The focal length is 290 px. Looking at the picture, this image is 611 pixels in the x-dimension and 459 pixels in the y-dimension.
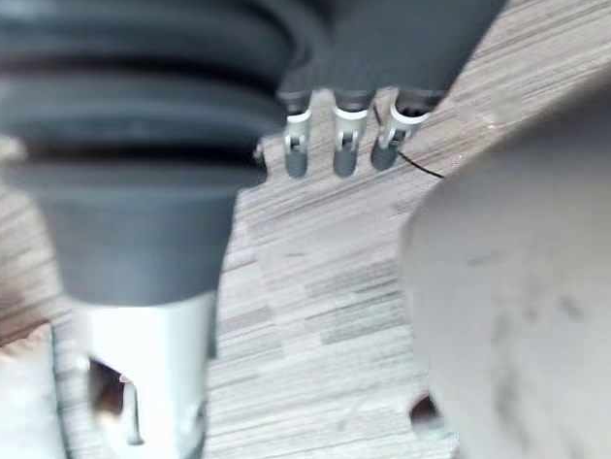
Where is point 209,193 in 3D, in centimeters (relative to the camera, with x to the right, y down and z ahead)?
(-3.3, -1.3, 10.1)

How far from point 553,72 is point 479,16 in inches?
27.36

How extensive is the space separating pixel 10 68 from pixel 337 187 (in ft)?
1.854

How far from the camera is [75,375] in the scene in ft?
2.290

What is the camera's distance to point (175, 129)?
9.2 cm

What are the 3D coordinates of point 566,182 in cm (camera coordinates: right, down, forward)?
(9.4, -1.7, 10.7)

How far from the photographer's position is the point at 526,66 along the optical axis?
1.878ft

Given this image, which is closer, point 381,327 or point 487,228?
point 487,228

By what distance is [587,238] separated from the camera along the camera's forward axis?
96 mm

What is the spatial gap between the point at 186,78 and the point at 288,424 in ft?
2.091

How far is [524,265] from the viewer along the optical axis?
10.9cm

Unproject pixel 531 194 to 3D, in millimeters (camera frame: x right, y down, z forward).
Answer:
(87, -13, 114)

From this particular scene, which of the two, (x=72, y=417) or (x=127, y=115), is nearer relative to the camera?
(x=127, y=115)

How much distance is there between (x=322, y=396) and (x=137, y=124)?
590 mm

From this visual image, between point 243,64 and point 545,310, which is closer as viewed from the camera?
point 243,64

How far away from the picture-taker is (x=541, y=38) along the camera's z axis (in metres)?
0.574

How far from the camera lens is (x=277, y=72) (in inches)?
2.77

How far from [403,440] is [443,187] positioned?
537 mm

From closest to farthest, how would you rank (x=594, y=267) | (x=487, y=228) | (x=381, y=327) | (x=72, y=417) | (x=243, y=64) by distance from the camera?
1. (x=243, y=64)
2. (x=594, y=267)
3. (x=487, y=228)
4. (x=381, y=327)
5. (x=72, y=417)

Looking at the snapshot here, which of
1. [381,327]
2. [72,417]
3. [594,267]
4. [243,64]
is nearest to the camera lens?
[243,64]

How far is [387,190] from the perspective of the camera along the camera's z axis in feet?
1.950

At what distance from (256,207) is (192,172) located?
565mm

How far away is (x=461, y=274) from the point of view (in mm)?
128
